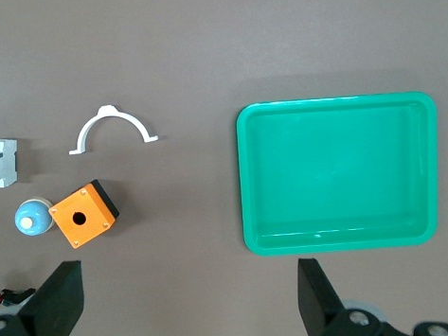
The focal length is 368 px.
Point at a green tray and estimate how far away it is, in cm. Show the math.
Position in the image: (242, 179)
Opposite edges: (239, 181), (437, 167)
Span in the image = sqrt((437 - 239)^2 + (181 - 167)^2) = 198 px
Actual span ≈ 33.7 cm
Distance = focal length * actual span / span in the image = 368 * 33.7 / 198 = 62.6 cm
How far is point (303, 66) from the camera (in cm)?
62.3
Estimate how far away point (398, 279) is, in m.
0.67
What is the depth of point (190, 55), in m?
0.62
